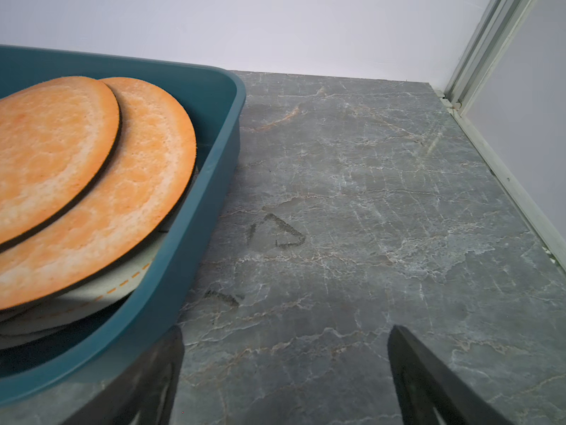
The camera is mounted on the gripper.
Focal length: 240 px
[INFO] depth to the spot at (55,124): 7.5 inches
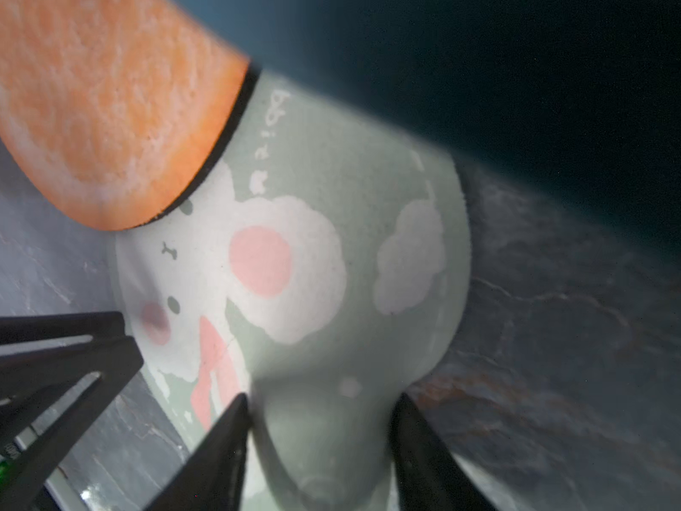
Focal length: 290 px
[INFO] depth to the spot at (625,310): 2.8 inches
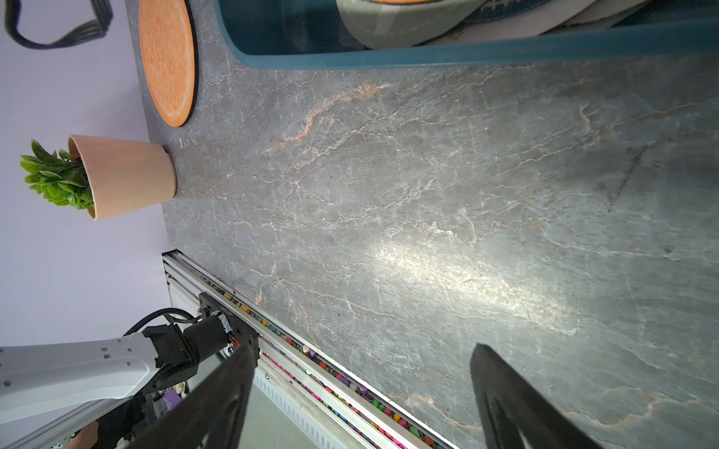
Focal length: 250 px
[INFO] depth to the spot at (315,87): 9.6 inches
